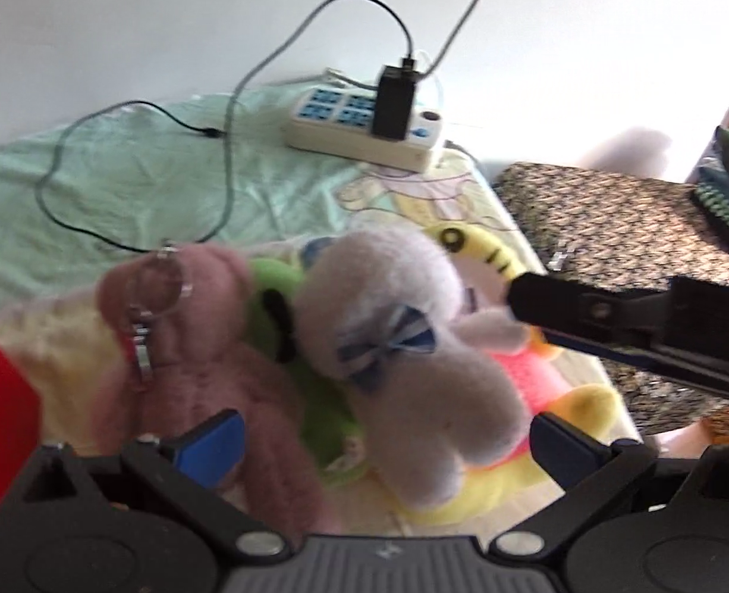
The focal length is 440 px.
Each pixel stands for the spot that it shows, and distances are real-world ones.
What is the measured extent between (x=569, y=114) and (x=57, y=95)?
2.701ft

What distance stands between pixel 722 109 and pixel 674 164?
0.217 meters

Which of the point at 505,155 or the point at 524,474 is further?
the point at 505,155

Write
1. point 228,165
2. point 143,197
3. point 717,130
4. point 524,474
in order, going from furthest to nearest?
point 717,130, point 228,165, point 143,197, point 524,474

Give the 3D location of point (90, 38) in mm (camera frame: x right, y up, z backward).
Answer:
(-337, 311, -391)

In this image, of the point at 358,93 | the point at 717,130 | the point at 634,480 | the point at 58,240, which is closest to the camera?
the point at 634,480

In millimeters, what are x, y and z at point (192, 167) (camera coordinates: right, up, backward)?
(-174, 129, -409)

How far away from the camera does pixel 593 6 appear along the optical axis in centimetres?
53.1

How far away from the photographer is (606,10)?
54.0cm

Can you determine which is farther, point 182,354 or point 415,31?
point 415,31

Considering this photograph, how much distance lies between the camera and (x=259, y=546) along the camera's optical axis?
59mm

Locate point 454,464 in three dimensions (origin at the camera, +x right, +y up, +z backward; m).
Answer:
(0.034, -0.065, -0.161)

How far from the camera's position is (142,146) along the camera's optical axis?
0.429 m

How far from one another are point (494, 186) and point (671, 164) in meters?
0.561

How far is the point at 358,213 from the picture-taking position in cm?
38.8

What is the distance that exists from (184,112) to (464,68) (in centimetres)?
40.2

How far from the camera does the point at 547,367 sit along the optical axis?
21.7 centimetres

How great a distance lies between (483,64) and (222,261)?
1.898 feet

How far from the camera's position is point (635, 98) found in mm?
706

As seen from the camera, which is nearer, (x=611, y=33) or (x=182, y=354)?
(x=182, y=354)

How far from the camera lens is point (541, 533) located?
60mm

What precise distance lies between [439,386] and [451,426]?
0.016 meters

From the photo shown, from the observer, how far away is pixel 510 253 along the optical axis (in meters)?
0.242
